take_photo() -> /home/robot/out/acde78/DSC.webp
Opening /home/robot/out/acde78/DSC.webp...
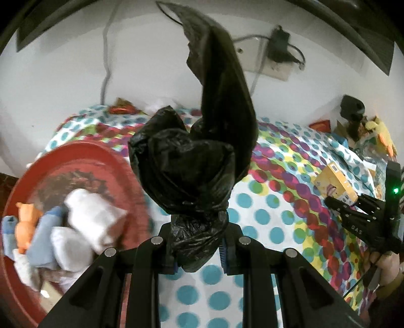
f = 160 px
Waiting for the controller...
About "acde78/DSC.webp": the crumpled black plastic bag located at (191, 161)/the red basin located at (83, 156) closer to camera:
crumpled black plastic bag
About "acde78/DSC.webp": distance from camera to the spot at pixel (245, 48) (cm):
23.3
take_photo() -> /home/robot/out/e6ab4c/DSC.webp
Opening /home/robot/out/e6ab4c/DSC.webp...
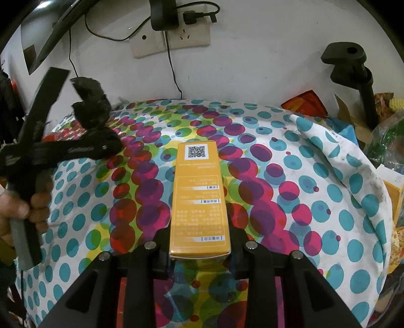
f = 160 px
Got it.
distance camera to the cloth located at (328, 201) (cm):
11.8
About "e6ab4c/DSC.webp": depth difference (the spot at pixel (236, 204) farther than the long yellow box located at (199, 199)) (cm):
5.3
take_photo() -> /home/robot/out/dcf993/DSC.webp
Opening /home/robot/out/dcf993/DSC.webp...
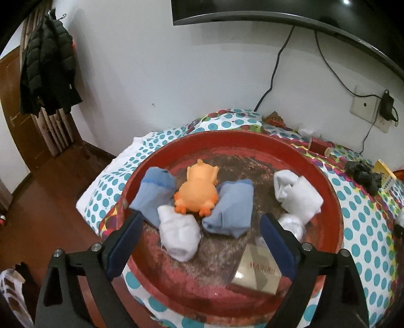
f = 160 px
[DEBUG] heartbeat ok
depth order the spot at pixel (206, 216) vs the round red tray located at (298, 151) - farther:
round red tray located at (298, 151)
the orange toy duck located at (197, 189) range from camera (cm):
19.4
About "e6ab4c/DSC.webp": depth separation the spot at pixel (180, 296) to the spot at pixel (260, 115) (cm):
14.2
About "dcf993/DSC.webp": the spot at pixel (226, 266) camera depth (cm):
15.8
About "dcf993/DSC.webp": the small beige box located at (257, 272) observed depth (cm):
11.1
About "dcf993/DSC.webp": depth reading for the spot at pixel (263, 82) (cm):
36.6
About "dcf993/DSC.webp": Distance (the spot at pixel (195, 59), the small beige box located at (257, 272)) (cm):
55.4
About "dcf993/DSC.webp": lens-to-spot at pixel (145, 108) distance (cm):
68.3
